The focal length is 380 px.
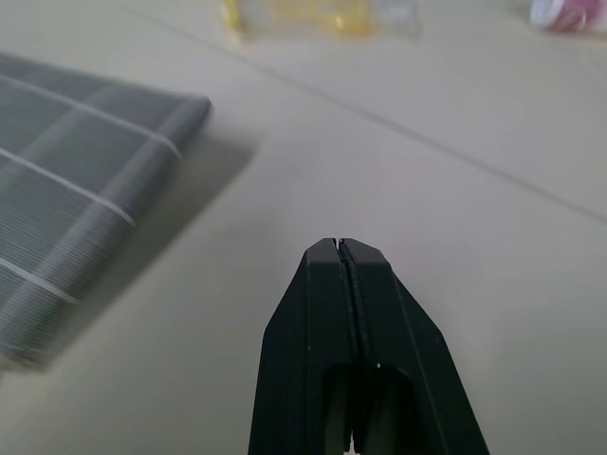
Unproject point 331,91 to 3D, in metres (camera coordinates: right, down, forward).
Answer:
(0.023, -0.095, 0.260)

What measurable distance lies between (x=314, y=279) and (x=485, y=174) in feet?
0.585

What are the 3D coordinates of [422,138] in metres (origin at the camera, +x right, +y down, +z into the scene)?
(0.076, -0.055, 0.231)

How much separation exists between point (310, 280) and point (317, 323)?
0.42 inches

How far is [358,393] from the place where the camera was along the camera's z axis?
6.1cm

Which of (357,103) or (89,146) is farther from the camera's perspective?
(357,103)

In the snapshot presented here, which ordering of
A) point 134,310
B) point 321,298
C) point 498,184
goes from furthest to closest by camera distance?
point 498,184 > point 134,310 > point 321,298

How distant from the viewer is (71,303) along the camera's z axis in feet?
0.441

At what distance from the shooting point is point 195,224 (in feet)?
0.559

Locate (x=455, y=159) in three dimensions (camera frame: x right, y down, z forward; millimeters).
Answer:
(92, -40, 220)

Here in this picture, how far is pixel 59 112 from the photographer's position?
0.579ft

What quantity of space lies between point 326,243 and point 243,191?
4.33 inches

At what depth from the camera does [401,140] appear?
0.229m

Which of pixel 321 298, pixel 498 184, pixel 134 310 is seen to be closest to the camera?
pixel 321 298

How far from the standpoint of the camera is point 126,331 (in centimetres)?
13.6

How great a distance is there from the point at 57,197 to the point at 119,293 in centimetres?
4.7

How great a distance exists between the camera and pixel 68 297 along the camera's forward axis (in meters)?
0.133

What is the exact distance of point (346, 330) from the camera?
6.2 centimetres

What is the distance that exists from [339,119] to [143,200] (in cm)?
13.5

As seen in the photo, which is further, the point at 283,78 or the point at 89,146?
the point at 283,78

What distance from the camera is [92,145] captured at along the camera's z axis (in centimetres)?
16.5
